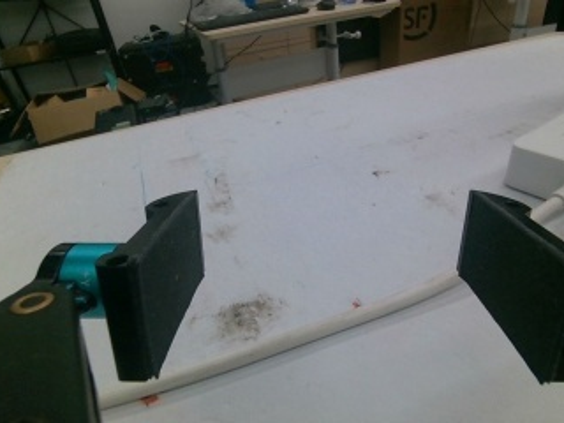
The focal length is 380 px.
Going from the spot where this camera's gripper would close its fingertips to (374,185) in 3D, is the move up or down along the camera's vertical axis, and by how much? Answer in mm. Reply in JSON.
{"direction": "up", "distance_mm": 25}

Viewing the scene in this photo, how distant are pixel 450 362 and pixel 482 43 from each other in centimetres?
304.2

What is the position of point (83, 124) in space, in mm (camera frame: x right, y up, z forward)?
(-1111, 491, 2175)

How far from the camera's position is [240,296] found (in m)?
0.20

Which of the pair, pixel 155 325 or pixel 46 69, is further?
pixel 46 69

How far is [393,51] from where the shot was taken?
2.52 meters

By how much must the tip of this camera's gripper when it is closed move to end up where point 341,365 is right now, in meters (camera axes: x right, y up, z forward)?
(0.010, -0.058, 0.046)

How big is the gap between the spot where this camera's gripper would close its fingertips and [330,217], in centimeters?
13.7

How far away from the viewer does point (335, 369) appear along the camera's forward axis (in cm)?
15.7

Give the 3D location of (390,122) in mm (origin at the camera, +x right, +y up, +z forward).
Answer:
(106, 87, 368)

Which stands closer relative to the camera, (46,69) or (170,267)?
(170,267)

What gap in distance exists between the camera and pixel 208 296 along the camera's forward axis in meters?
0.20

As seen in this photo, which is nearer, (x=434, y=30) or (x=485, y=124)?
(x=485, y=124)

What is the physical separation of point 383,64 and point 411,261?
2753 mm

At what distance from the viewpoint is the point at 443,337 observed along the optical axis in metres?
0.16

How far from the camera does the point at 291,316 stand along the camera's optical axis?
7.20 inches

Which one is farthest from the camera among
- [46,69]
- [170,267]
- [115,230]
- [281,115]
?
[46,69]

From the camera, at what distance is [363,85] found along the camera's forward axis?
1.575 feet

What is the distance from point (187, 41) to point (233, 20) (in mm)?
1212

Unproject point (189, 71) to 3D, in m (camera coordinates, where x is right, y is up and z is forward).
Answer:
(-0.625, 0.952, 2.606)

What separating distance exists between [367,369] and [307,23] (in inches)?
58.32

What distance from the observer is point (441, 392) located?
14.2cm

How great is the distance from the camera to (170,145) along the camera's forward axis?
1.276 ft

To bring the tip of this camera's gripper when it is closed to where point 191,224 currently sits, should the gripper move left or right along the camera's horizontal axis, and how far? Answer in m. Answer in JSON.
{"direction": "left", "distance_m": 0.039}

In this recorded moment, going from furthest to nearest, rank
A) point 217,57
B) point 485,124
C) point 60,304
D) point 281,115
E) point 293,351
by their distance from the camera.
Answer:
point 217,57
point 281,115
point 485,124
point 293,351
point 60,304

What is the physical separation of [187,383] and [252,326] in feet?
0.12

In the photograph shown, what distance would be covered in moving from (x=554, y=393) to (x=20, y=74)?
334.1 cm
